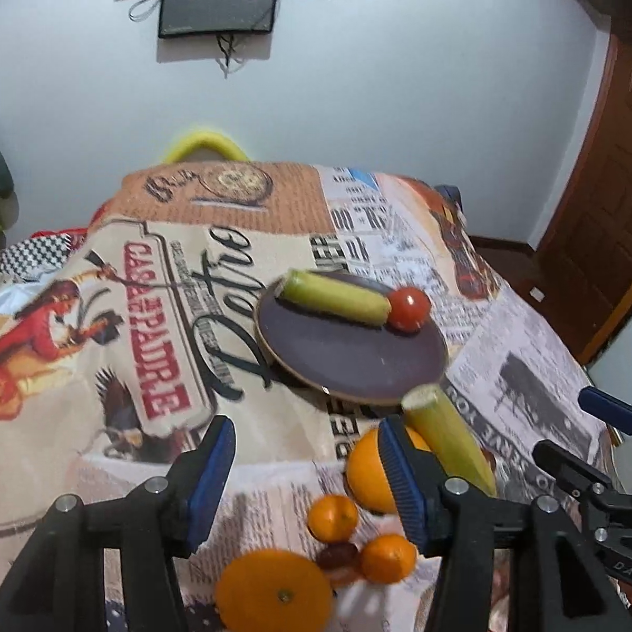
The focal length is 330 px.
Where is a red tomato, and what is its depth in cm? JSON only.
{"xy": [411, 305], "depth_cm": 31.5}
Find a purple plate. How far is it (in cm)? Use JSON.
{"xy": [355, 362], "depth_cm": 29.6}
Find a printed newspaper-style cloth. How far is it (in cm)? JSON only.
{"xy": [83, 394], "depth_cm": 22.1}
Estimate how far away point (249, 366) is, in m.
0.270
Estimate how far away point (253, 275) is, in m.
0.380
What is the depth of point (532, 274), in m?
1.704
